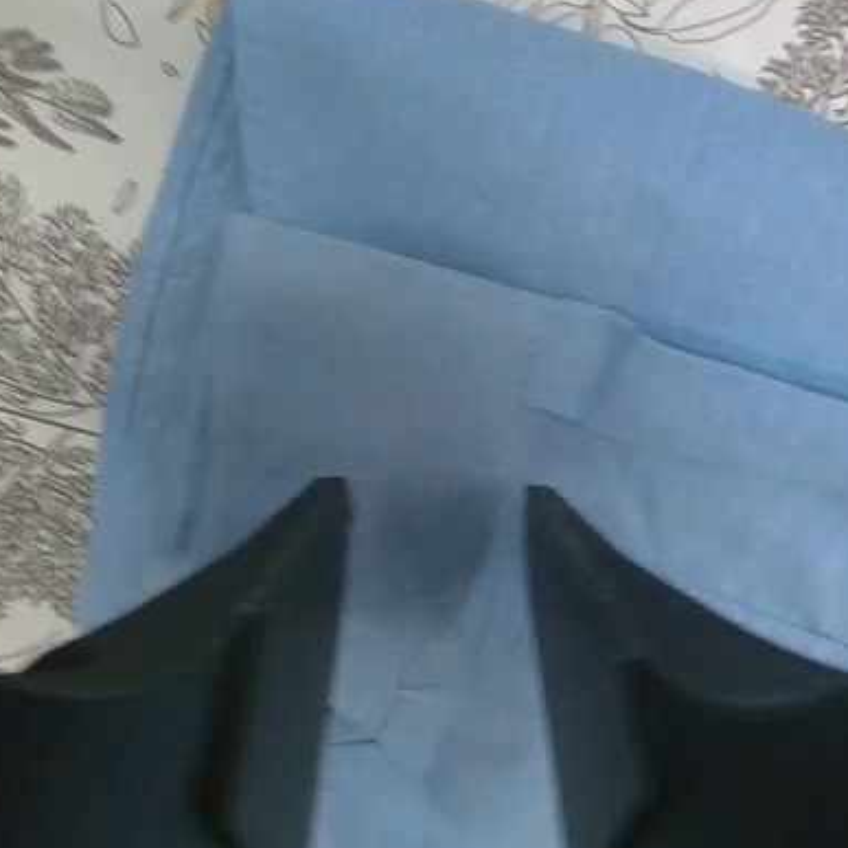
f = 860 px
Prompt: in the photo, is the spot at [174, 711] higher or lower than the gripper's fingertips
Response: lower

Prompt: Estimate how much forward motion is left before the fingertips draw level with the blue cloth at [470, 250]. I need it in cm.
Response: 3

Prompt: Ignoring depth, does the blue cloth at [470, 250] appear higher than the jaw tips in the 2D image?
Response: yes

